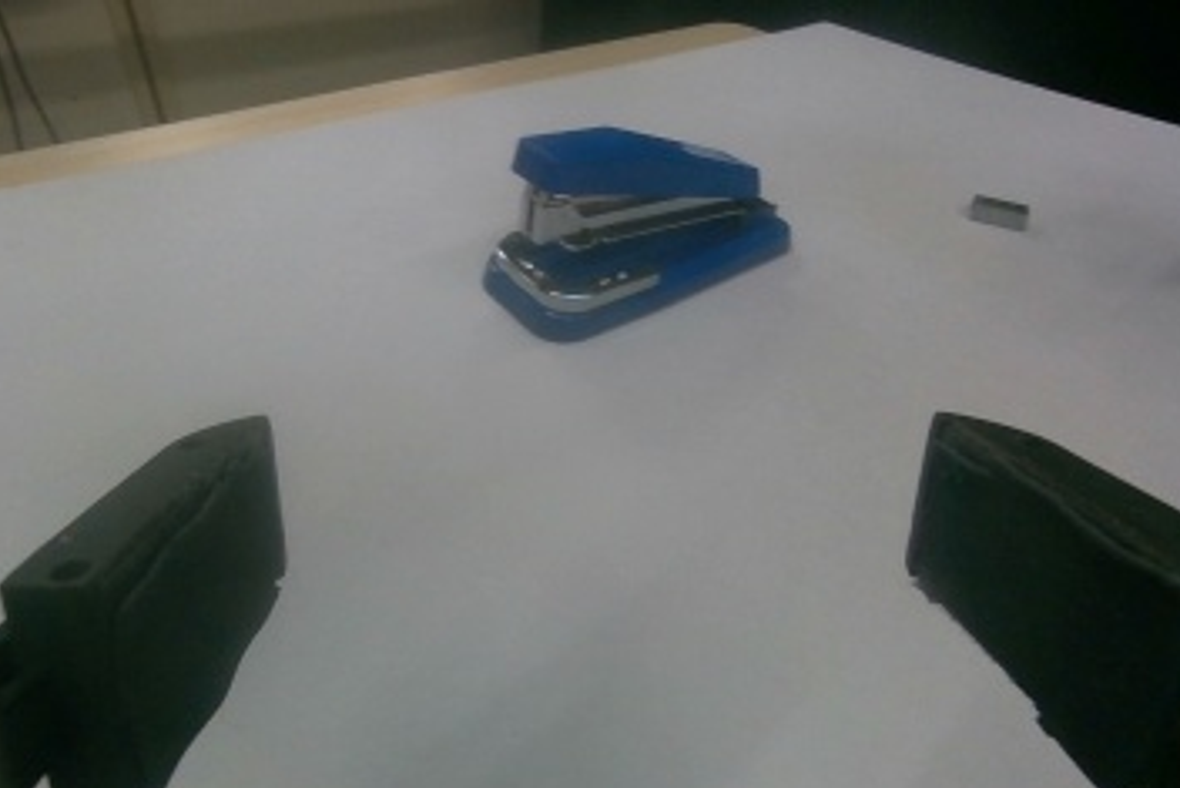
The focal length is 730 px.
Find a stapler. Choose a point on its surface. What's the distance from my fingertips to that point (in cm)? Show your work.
Where the fingertips would meet: at (582, 451), depth: about 11.4 cm
Stapler: at (652, 219), depth: about 28.2 cm
Ahead = object depth - fingertip depth = 28.2 - 11.4 = 16.8 cm
Right of the fingertips: about 4.1 cm
Down from the fingertips: about -7.9 cm
Straight-line distance = sqrt(ahead^2 + right^2 + down^2) = sqrt(16.8^2 + 4.1^2 + (-7.9)^2) = 19.0 cm
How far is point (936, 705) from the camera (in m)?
0.169
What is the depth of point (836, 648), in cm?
17.9
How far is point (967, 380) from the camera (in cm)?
25.8
